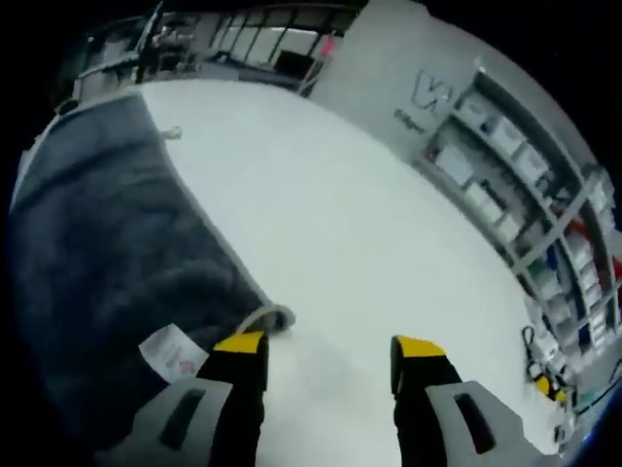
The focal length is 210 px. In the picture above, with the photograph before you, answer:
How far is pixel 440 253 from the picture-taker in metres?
0.330

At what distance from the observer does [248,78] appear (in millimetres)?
1584

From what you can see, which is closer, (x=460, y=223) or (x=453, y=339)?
(x=453, y=339)

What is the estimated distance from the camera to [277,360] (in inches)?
4.69

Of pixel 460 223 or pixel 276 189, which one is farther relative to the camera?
pixel 460 223

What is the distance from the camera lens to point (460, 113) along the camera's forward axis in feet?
4.211

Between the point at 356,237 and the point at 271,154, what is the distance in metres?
0.188

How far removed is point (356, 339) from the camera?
0.507 feet

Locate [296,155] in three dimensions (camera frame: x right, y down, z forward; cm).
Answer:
(-4.8, -15.1, 32.8)

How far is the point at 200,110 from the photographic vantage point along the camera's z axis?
319 mm

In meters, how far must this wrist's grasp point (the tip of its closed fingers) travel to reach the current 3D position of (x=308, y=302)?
0.042

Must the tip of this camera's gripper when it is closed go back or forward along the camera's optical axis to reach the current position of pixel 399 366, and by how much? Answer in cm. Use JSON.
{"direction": "back", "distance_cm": 5.1}

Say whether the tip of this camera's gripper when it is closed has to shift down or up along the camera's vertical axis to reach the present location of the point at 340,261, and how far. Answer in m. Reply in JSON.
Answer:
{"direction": "up", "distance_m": 0.037}

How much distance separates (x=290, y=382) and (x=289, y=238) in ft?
0.422

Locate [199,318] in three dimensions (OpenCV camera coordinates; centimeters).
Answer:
(-8.0, 4.8, 10.7)

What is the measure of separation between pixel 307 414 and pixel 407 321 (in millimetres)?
137

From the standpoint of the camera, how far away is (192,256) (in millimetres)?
131

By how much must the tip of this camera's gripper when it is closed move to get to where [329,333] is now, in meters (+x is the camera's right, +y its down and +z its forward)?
(-0.007, 0.015, 0.022)

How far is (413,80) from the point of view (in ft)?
5.520

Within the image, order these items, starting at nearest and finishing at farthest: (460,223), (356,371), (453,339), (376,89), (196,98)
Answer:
(356,371), (453,339), (196,98), (460,223), (376,89)

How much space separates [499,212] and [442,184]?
74.1 cm

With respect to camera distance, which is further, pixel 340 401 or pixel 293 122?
pixel 293 122

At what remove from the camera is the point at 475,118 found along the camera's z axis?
1.217 metres

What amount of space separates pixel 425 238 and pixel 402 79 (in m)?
2.511

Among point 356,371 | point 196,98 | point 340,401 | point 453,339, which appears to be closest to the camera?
point 340,401

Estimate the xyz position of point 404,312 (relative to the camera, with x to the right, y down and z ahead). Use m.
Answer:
(0.084, 0.074, 0.197)

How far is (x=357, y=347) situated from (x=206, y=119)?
0.443 metres
